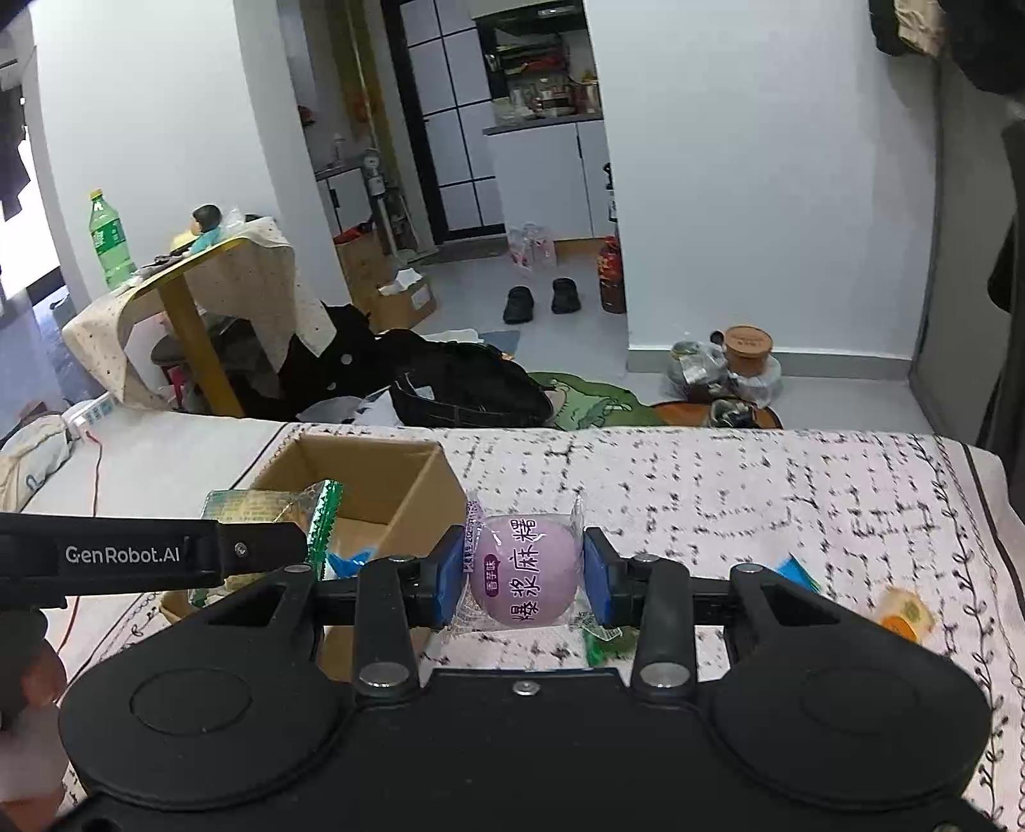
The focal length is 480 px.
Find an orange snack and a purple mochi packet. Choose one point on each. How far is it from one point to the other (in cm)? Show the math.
Orange snack: at (904, 615), depth ~ 20.6 cm
Purple mochi packet: at (523, 573), depth ~ 12.0 cm
Offset in the image plane ~ 24.4 cm
Depth offset = 20.6 - 12.0 = 8.6 cm
Total distance = sqrt(offset in the image plane**2 + depth offset**2) = sqrt(24.4**2 + 8.6**2) = 25.9 cm
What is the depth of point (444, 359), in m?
1.22
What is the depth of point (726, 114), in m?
0.94
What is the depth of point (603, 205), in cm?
230.6
